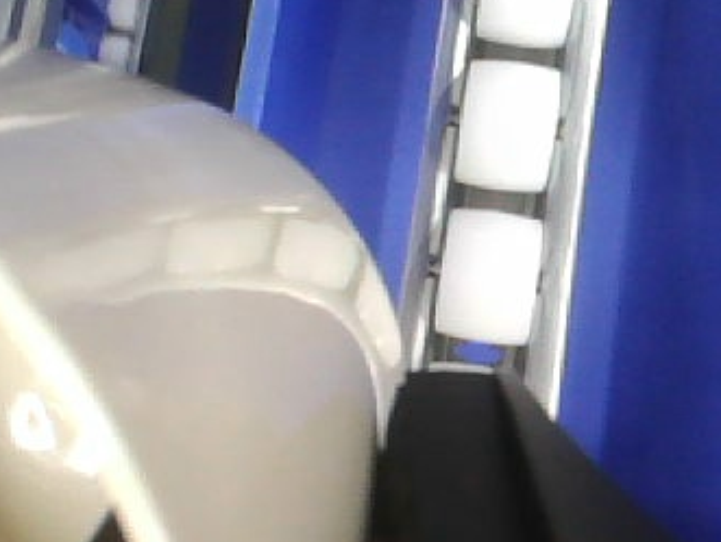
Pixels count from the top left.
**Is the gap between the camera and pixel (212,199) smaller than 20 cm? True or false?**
true

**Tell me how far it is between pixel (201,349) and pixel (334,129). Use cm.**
67.3 cm

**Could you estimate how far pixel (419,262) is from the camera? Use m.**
0.272 m

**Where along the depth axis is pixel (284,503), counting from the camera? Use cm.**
8.9 cm

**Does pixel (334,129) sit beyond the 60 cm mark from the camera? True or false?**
true

